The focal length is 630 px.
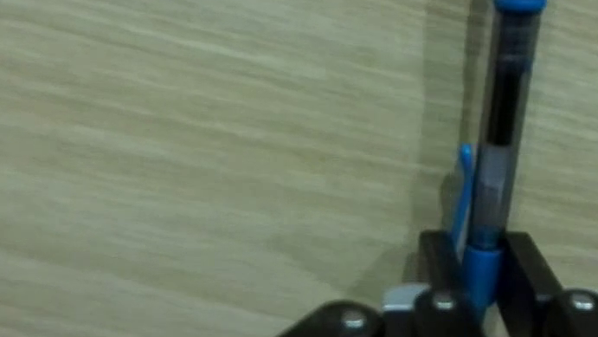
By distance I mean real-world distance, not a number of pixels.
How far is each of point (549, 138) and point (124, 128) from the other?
110 mm

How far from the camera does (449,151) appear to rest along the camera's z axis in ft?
0.541

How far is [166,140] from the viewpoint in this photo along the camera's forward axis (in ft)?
0.550

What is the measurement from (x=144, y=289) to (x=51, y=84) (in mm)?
64

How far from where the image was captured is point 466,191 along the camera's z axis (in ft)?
0.540

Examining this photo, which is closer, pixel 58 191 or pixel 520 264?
pixel 520 264

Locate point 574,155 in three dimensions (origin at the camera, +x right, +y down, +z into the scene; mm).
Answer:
(74, -4, 165)

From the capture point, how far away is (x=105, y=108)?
0.539ft

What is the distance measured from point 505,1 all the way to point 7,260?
15.0 cm

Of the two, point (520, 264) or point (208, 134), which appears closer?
point (520, 264)

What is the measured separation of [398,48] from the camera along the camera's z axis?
0.503 ft

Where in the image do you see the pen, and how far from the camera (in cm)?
[511,90], 14.1 cm

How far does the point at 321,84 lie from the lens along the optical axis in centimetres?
15.8

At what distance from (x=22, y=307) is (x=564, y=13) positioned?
171 mm

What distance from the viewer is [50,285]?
190 mm

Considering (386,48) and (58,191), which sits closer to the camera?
(386,48)

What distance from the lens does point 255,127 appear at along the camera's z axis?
6.48 inches

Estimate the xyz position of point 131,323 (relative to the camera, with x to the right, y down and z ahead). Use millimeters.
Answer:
(-50, 47, 196)
